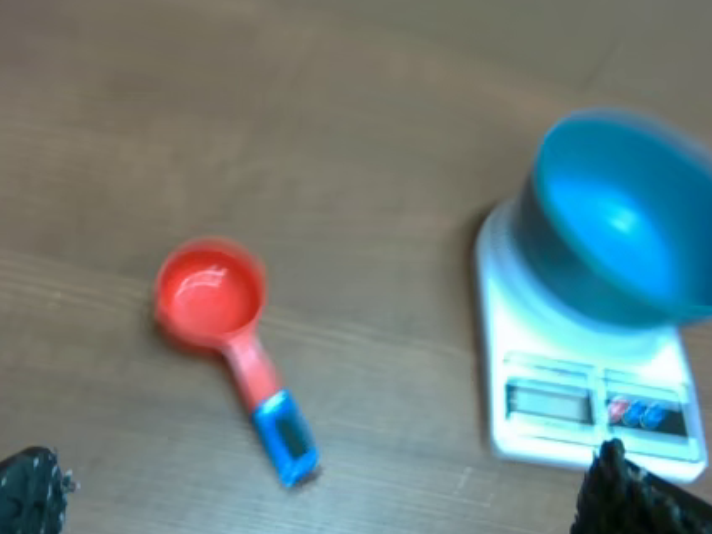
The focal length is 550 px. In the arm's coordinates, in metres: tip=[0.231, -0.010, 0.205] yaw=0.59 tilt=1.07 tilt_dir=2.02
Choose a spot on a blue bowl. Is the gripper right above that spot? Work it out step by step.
Blue bowl: pixel (640, 232)
Going straight down, the gripper lands: below the image
Gap right in the image ≈ 0.292 m
Gap up in the image ≈ 0.250 m
Image right, in the arm's axes = (cos(yaw), sin(yaw)) = (cos(0.59), sin(0.59)) = (0.831, 0.556)
Image up, in the arm's axes = (-sin(yaw), cos(yaw)) = (-0.556, 0.831)
Move = gap right × image right + gap up × image up = 0.292 × (0.831, 0.556) + 0.250 × (-0.556, 0.831) = (0.104, 0.370) m
Goal = tip + move = (0.231, -0.010) + (0.104, 0.370) = (0.335, 0.360) m
Length of the move = √(0.104² + 0.370²) = 0.384 m
Lined up (within 0.02 m)? 0.384 ≥ 0.02, so no
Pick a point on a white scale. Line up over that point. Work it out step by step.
White scale: pixel (588, 378)
Going straight down, the gripper lands: below the image
Gap right in the image ≈ 0.231 m
Gap up in the image ≈ 0.131 m
Image right, in the arm's axes = (cos(yaw), sin(yaw)) = (cos(0.59), sin(0.59)) = (0.831, 0.556)
Image up, in the arm's axes = (-sin(yaw), cos(yaw)) = (-0.556, 0.831)
Move = gap right × image right + gap up × image up = 0.231 × (0.831, 0.556) + 0.131 × (-0.556, 0.831) = (0.119, 0.237) m
Goal = tip + move = (0.231, -0.010) + (0.119, 0.237) = (0.350, 0.227) m
Length of the move = √(0.119² + 0.237²) = 0.265 m
Lined up already (within 0.02 m)? 0.265 ≥ 0.02, so no
